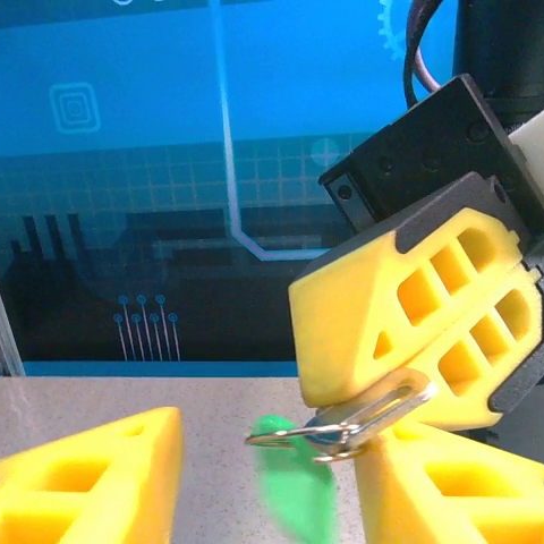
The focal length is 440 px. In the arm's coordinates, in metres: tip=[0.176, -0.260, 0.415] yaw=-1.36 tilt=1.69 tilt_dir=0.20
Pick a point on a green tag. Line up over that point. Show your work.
Green tag: at (296, 486)
Going straight down, the gripper lands at: (265, 433)
Offset right in the image ≈ 0.006 m
Offset up in the image ≈ -0.010 m
Image right, in the arm's axes = (cos(yaw), sin(yaw)) = (cos(-1.36), sin(-1.36)) = (0.209, -0.978)
Image up, in the arm's axes = (-sin(yaw), cos(yaw)) = (0.978, 0.209)
Move = offset right * image right + offset up * image up = 0.006 * (0.209, -0.978) + (-0.010) * (0.978, 0.209) = (-0.009, -0.008) m
Goal = tip + move = (0.176, -0.260) + (-0.009, -0.008) = (0.167, -0.268) m
Distance to move = sqrt((-0.009)^2 + (-0.008)^2) = 0.012 m
Already lined up (within 0.02 m)? 0.012 < 0.02, so yes
